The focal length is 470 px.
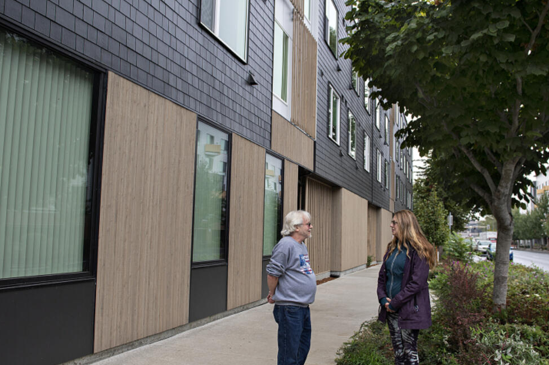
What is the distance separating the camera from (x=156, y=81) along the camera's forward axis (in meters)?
6.29

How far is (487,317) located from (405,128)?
3.31 meters

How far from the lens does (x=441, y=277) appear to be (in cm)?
1133

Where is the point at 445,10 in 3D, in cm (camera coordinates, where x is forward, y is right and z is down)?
(537, 200, -201)

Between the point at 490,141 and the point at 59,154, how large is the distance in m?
5.00

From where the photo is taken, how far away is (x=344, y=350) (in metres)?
5.55

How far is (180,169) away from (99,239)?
6.08 feet

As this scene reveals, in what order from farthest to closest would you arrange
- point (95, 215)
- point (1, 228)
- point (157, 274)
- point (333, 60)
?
point (333, 60)
point (157, 274)
point (95, 215)
point (1, 228)

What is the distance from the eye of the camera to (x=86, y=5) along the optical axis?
5.07 m

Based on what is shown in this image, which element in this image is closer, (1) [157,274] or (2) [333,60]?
(1) [157,274]

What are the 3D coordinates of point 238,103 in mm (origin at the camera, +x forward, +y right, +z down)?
(8689, -653, -1471)

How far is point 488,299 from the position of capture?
23.0 feet

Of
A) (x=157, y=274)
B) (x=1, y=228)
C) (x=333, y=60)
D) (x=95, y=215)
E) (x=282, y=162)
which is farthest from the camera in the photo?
(x=333, y=60)

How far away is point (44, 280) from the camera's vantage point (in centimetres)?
444

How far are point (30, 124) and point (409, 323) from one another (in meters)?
3.93

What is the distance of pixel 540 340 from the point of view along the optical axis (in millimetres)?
5177

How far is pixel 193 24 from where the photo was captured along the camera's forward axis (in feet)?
23.9

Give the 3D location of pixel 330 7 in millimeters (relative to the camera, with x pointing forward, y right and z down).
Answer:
(16519, 1995, -6225)

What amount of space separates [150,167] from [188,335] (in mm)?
2438

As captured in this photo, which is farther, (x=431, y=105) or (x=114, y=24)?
(x=431, y=105)

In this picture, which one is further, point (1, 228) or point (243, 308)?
point (243, 308)

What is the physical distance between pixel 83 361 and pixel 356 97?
56.7 feet

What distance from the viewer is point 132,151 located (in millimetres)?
5722
